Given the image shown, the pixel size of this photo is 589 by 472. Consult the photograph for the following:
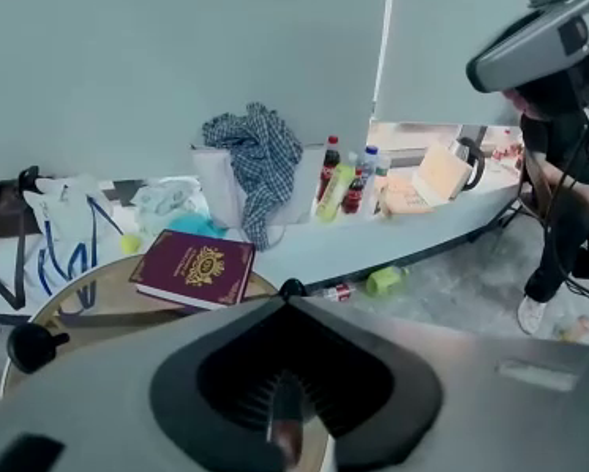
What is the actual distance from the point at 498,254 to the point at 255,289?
147.2cm

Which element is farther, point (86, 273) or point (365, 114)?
point (365, 114)

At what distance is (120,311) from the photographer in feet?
1.528

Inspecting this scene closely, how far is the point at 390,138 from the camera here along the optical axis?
3.564 feet

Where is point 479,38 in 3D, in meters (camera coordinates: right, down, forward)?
(0.775, -0.743, 0.617)

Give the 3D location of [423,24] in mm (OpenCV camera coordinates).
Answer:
(447, -666, 538)

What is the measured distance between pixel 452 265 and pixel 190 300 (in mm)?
1255

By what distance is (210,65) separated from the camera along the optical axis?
18.89 inches

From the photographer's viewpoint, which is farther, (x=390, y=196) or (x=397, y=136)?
(x=397, y=136)

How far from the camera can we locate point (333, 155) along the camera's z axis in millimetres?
698

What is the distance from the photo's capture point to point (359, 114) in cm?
68.7

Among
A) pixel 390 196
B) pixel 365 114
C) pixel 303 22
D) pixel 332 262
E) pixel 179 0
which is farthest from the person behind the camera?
pixel 332 262

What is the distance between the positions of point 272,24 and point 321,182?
1.602ft

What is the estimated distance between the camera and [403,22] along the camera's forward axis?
0.522 m

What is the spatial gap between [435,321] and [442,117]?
0.854 m

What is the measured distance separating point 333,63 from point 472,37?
2.158ft

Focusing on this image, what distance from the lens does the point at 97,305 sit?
0.455 meters

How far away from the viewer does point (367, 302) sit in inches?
39.72

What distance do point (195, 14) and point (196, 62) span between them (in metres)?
0.119

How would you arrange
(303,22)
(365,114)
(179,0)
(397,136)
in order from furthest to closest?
(397,136) → (365,114) → (303,22) → (179,0)

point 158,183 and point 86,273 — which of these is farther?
point 158,183

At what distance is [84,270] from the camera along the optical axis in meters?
0.537

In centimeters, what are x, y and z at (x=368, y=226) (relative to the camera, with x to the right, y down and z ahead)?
(25.5, -2.8, 80.9)
